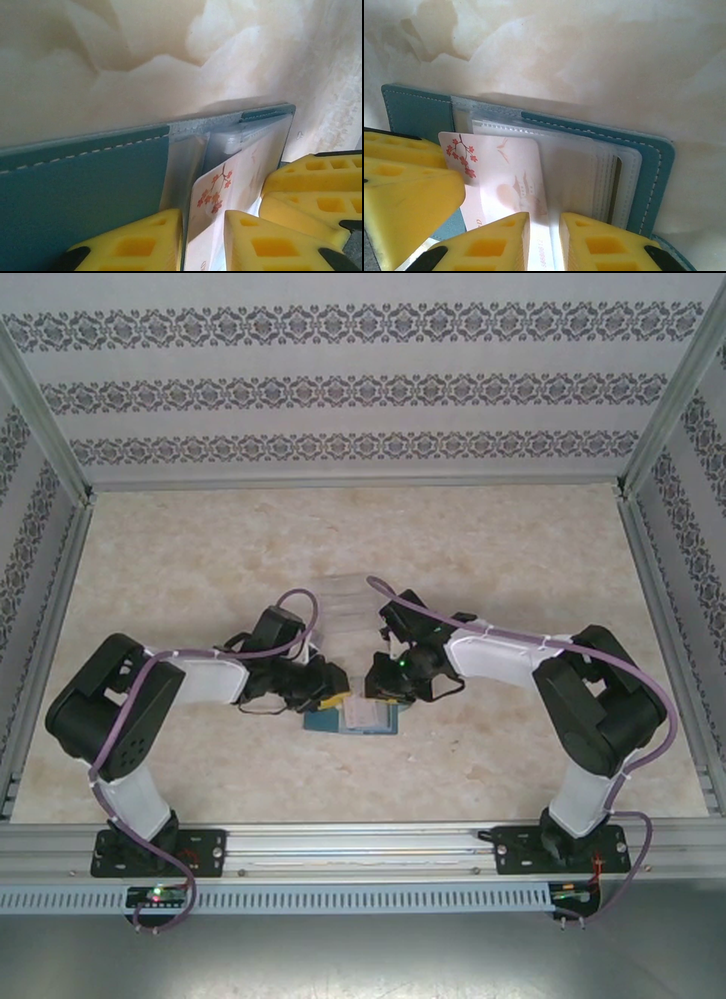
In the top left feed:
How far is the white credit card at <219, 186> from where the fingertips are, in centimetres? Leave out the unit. 1.5
